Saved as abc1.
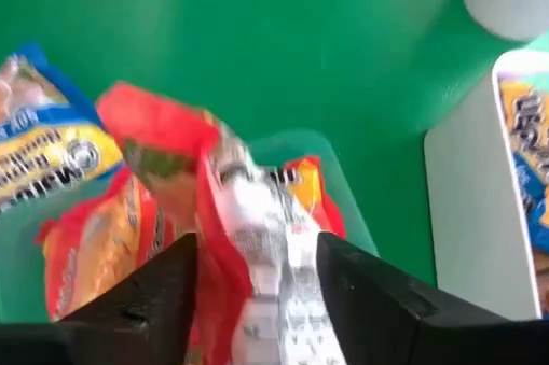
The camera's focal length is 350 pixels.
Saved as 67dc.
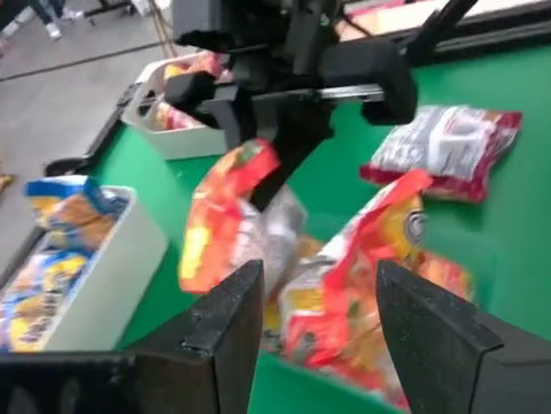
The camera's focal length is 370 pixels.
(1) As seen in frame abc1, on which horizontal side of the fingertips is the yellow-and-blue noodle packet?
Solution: right
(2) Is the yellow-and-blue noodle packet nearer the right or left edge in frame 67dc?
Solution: left
